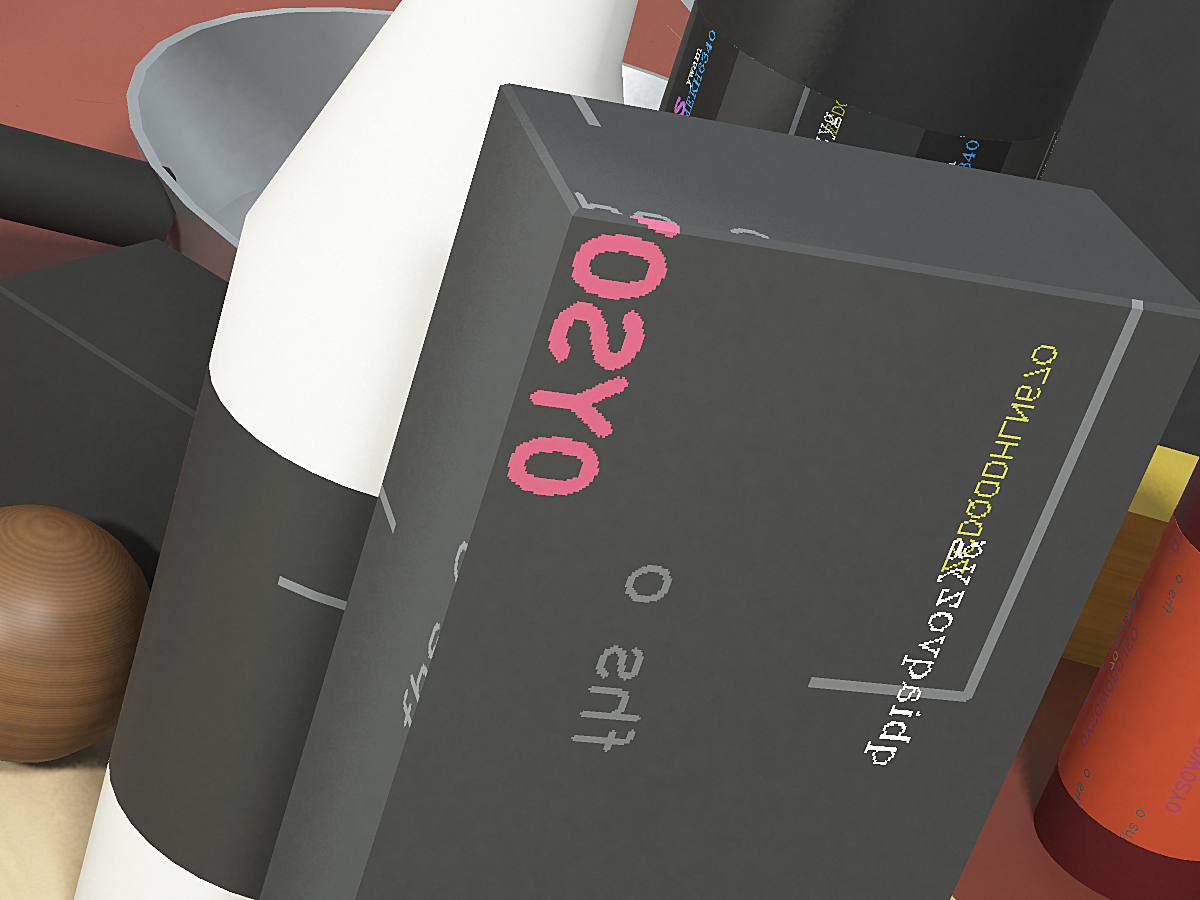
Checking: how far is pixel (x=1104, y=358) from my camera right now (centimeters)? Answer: approx. 30.4 cm
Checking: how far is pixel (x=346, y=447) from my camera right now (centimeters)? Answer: approx. 35.4 cm
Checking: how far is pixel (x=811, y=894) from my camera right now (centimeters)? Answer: approx. 33.9 cm
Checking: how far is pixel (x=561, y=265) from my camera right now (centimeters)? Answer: approx. 27.7 cm
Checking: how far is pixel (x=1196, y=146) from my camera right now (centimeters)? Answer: approx. 108.8 cm
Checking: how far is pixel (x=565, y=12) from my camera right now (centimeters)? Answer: approx. 33.9 cm
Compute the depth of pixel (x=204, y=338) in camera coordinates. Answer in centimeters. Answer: approx. 48.8 cm
